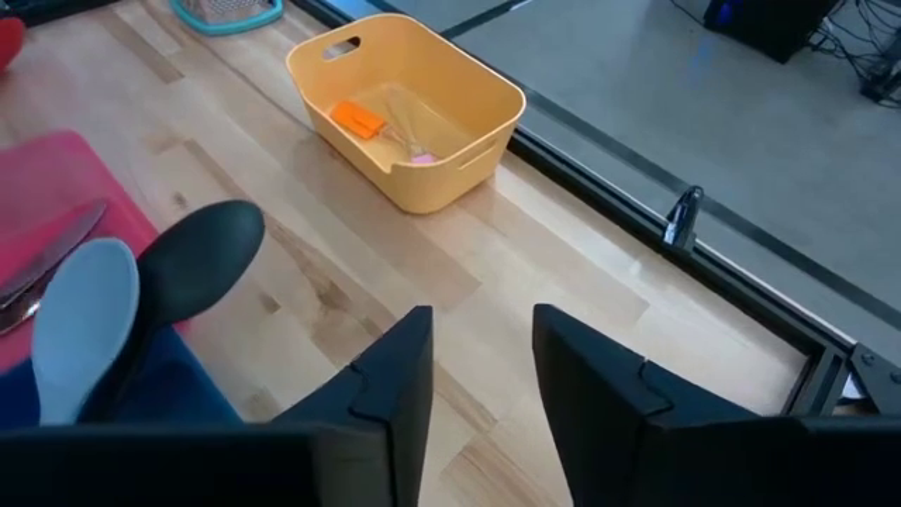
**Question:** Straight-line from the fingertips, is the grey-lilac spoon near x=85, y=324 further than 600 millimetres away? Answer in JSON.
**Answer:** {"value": false}

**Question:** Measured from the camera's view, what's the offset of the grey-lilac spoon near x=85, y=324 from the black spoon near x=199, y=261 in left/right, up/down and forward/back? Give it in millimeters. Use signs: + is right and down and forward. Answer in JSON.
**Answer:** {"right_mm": -50, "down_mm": 35, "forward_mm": -28}

